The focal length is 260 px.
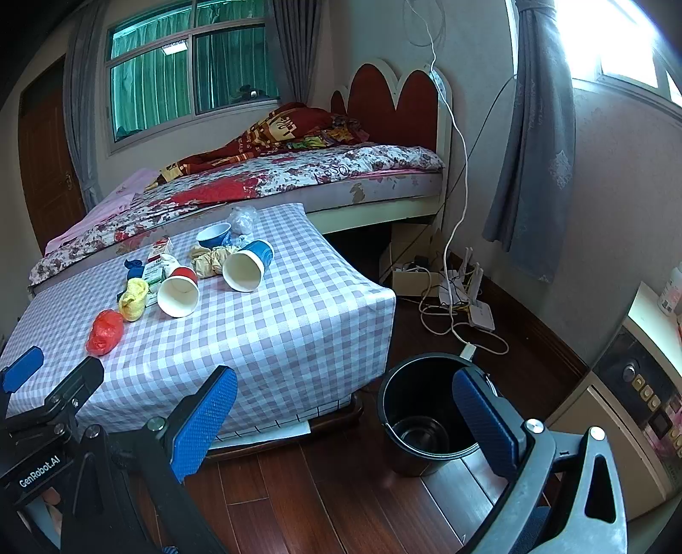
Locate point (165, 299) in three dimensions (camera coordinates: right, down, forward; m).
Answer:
(-0.283, 0.010, 0.346)

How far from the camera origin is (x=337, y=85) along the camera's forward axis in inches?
66.67

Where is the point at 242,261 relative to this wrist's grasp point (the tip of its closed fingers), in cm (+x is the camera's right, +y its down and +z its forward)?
(-15.9, -8.6, 25.7)

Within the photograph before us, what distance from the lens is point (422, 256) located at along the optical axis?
121.1cm

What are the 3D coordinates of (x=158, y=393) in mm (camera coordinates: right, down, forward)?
(-273, 147, 294)

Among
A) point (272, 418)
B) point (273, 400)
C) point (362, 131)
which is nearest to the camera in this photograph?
point (273, 400)

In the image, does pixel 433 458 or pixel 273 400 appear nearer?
pixel 433 458

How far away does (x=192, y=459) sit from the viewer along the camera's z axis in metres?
0.066

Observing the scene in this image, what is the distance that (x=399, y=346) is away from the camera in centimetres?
86.0

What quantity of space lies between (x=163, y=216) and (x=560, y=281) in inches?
53.39

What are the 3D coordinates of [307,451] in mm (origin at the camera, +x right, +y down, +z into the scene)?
(-92, 407, 582)

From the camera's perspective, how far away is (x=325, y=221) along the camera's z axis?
0.944m

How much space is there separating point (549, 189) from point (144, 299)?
95.5 centimetres

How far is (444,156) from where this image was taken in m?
0.987

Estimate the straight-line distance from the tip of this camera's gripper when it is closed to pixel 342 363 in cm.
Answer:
31.2

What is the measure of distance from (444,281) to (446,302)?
0.098 m

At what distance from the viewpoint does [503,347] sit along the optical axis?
812 millimetres

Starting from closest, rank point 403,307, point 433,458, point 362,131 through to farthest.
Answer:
point 433,458, point 403,307, point 362,131

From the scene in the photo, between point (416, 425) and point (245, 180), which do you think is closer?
point (416, 425)

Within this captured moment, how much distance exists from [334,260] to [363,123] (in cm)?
147.3

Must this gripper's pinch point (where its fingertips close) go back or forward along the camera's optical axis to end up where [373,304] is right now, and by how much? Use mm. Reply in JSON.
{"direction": "forward", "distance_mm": 254}

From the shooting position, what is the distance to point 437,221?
1.161 meters

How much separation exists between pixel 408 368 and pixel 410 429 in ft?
0.717

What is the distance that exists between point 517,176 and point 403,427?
2.601 feet

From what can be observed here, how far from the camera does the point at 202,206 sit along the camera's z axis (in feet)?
2.380

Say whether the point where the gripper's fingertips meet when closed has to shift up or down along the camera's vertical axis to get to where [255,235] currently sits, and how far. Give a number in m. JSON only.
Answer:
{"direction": "up", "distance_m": 0.177}

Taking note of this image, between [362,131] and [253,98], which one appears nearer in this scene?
[362,131]
